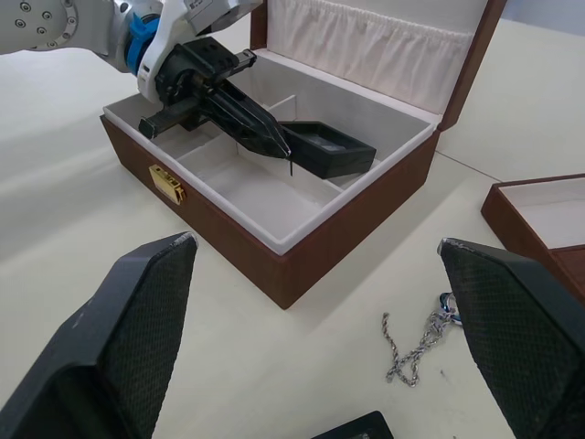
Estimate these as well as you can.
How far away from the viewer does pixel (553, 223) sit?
Roughly 9.8 inches.

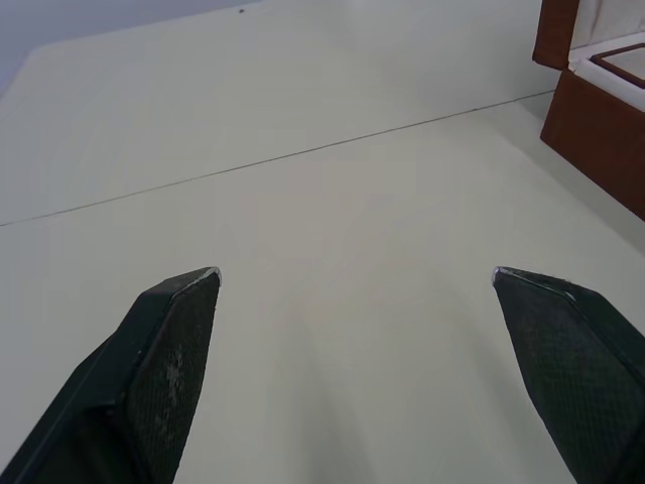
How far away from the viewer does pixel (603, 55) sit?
Roughly 9.8 inches.

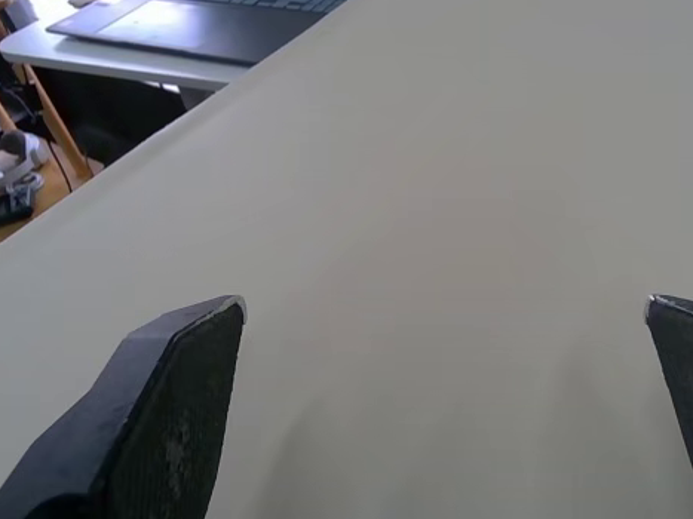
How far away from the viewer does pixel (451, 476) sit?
Roughly 4.3 inches.

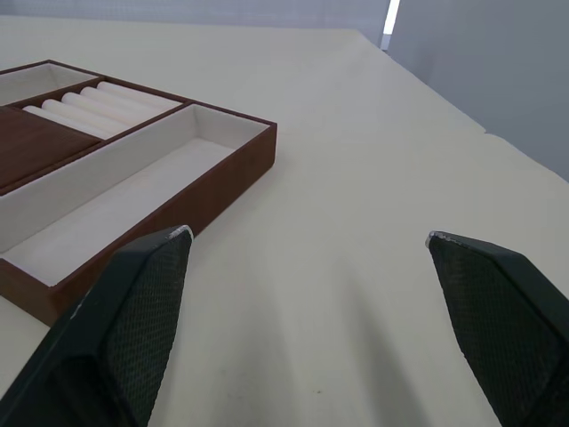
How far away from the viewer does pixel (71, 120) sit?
Roughly 8.1 inches.

